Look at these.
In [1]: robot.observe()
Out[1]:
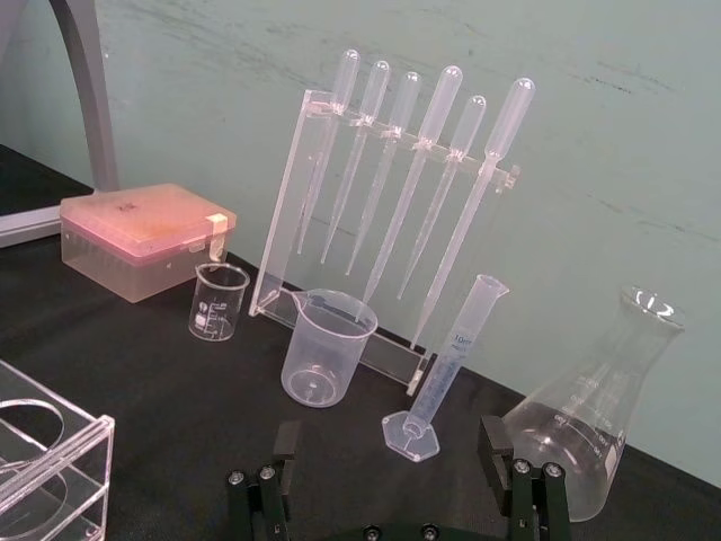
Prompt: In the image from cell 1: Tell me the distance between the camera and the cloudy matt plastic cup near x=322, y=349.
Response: about 28.8 centimetres

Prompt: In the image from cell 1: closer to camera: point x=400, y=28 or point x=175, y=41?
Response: point x=400, y=28

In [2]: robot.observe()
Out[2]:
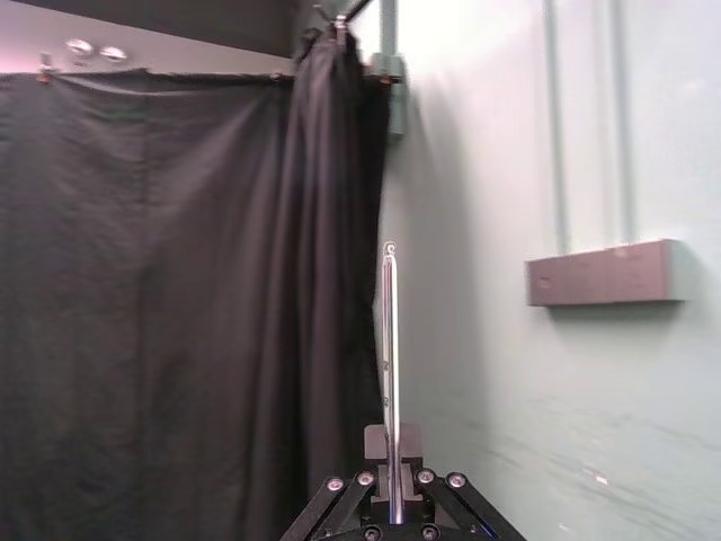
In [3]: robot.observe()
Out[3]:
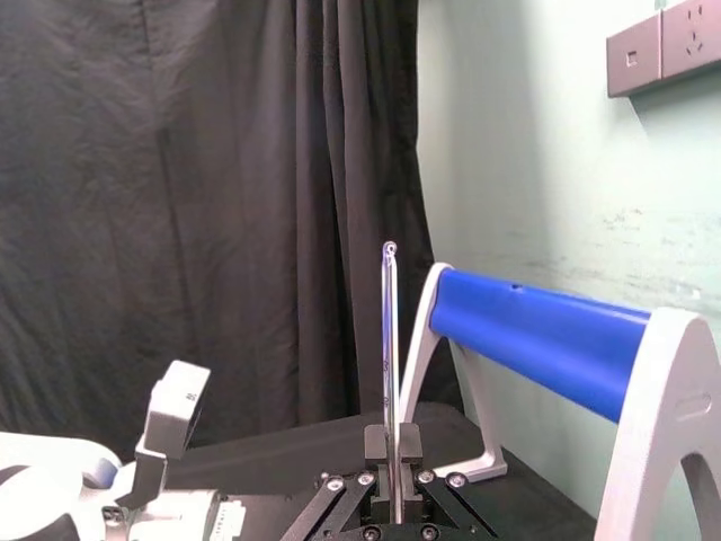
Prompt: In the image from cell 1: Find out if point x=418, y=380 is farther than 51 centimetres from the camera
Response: no

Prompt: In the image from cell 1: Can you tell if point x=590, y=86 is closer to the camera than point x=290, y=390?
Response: no

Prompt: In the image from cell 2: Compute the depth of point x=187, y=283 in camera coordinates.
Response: about 124.1 centimetres

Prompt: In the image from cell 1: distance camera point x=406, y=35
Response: about 57.3 centimetres

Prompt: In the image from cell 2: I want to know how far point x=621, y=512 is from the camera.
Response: about 68.6 centimetres

